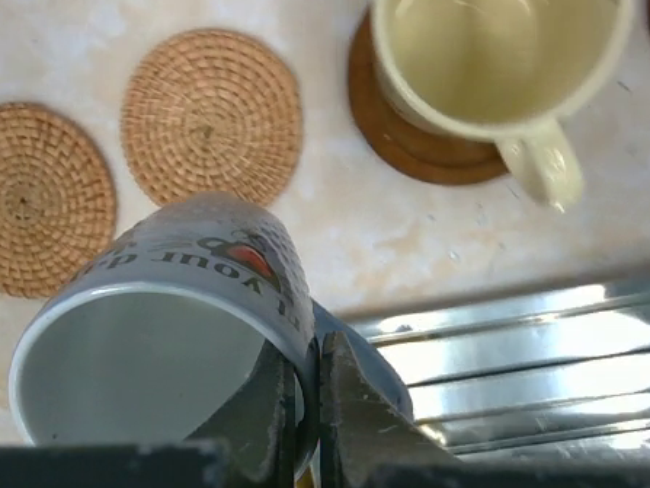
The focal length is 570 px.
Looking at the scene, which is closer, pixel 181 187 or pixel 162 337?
pixel 162 337

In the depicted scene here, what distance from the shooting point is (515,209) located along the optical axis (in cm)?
29.5

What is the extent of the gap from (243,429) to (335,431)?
14 millimetres

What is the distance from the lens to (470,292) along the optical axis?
0.303 m

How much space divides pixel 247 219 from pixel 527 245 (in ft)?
0.628

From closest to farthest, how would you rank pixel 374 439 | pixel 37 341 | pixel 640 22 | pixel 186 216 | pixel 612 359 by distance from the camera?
1. pixel 374 439
2. pixel 37 341
3. pixel 186 216
4. pixel 640 22
5. pixel 612 359

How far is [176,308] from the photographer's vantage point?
0.157 meters

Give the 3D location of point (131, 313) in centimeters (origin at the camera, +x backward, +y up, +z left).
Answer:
(-15.1, -1.9, 5.2)

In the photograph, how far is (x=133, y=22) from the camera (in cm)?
29.9

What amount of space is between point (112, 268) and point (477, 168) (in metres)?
0.211

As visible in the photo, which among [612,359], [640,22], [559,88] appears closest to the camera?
[559,88]

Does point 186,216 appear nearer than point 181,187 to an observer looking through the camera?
Yes

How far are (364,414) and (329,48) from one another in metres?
0.239

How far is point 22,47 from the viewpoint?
306 millimetres

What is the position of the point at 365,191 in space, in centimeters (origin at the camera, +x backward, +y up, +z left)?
(-30.1, 2.7, -2.1)

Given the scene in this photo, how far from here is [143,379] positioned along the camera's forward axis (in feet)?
0.490

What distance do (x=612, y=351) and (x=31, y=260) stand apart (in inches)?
12.73

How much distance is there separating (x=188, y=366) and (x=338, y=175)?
167mm

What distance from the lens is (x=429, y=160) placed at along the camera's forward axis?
0.938 ft

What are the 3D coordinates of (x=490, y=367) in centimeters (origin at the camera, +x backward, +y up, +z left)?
(-30.6, -6.7, -8.9)

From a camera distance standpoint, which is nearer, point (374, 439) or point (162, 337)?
point (374, 439)

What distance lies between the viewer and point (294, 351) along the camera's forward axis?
115 millimetres

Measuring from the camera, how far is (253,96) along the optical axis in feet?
0.965
